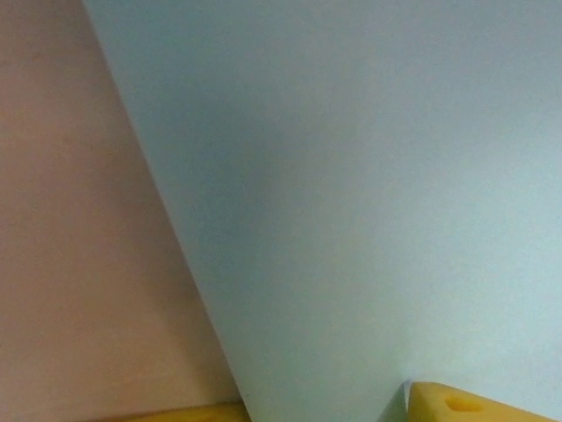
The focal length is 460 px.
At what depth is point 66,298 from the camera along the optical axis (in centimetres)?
6.7

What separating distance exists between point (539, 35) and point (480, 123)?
0.018 meters

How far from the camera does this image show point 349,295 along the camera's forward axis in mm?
81

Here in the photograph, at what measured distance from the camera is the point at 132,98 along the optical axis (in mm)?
60

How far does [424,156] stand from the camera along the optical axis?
0.078 meters

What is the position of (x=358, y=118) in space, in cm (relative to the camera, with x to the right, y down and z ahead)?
(1.2, -1.4, 7.1)

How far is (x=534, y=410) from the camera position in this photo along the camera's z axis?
115mm

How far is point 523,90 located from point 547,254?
38 millimetres

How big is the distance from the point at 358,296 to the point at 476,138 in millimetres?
35

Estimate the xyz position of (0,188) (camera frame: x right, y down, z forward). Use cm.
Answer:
(-3.5, -0.3, 6.0)

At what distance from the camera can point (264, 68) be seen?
0.064 meters

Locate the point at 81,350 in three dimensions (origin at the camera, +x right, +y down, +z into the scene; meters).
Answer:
(-0.030, 0.021, 0.071)

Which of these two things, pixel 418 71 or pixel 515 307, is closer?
pixel 418 71

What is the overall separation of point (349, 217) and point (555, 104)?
0.046 metres

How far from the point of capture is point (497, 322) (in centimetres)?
9.8

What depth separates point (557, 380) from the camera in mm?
115

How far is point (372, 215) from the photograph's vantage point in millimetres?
78

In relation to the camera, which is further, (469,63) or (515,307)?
(515,307)

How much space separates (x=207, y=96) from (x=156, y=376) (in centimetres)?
4.6

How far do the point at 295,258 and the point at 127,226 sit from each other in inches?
1.02
